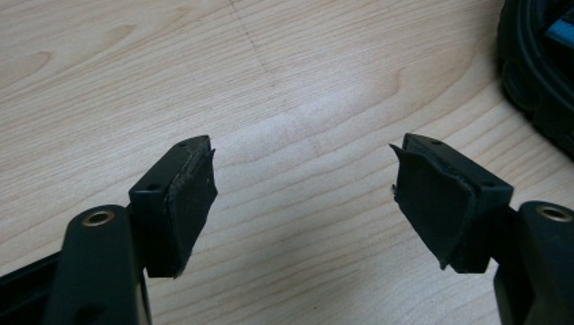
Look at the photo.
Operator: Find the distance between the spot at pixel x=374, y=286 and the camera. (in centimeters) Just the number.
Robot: 12.8
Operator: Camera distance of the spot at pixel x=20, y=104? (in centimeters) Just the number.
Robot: 16.1
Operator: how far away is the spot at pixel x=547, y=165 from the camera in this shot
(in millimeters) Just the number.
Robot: 147
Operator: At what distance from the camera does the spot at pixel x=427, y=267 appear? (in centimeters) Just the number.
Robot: 13.0
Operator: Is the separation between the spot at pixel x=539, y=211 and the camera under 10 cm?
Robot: yes
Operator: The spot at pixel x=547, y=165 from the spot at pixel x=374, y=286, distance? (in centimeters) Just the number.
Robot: 10.9
